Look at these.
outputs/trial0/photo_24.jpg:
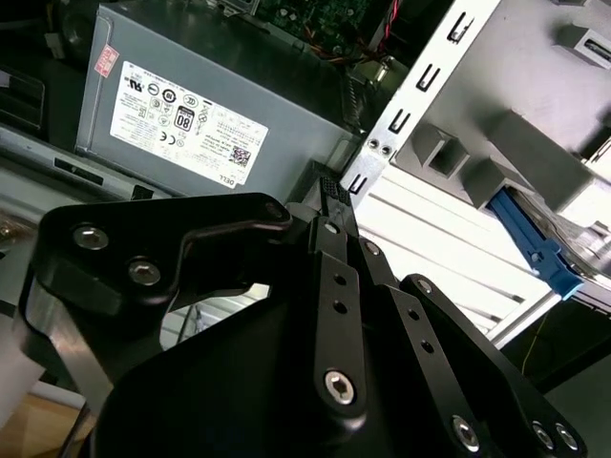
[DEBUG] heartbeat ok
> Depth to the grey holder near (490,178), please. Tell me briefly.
It's roughly 34cm from the lens.
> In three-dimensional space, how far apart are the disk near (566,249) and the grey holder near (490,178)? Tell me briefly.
Just about 10cm.
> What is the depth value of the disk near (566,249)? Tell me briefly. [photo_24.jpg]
Depth: 26cm.
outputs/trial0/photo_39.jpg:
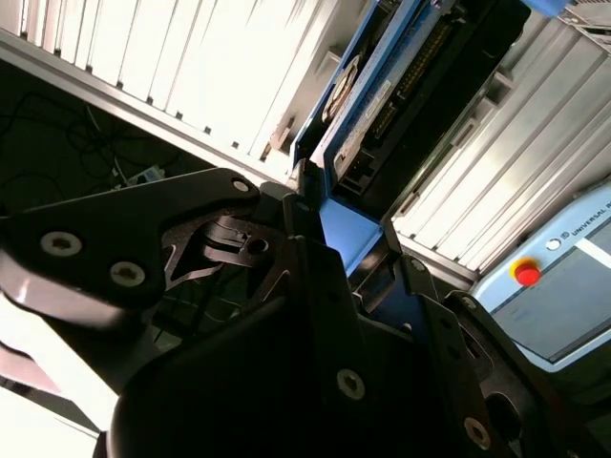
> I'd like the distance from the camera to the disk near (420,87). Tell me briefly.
Roughly 12cm.
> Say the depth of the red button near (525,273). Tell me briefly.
50cm.
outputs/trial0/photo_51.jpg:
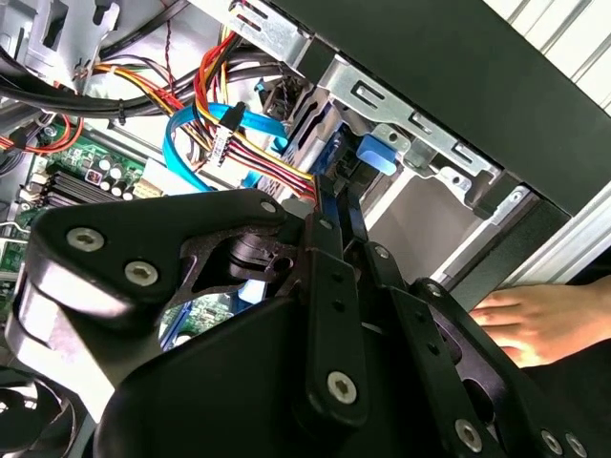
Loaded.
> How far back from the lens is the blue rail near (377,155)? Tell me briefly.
About 15cm.
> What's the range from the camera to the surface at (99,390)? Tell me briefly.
The camera is 7cm from the surface at (99,390).
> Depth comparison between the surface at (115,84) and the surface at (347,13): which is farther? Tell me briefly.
That would be the surface at (115,84).
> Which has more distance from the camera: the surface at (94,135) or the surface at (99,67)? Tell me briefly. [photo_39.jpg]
The surface at (94,135) lies farther out.
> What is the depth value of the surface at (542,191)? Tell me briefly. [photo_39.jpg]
The surface at (542,191) sits about 49cm away.
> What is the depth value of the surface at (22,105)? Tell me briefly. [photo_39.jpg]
133cm.
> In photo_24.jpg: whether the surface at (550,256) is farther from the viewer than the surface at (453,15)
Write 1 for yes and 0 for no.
1
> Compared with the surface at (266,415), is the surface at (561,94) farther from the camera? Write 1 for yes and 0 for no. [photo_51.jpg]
1
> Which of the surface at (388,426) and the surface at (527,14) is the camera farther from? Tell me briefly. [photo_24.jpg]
It would be the surface at (527,14).
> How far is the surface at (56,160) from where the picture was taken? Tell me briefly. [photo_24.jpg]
Roughly 21cm.
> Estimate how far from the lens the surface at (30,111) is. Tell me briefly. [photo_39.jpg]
Depth: 134cm.
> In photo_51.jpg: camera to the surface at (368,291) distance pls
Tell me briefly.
I'd say 11cm.
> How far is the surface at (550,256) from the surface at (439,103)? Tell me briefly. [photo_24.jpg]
approx 16cm
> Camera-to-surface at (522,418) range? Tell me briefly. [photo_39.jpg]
9cm, roughly.
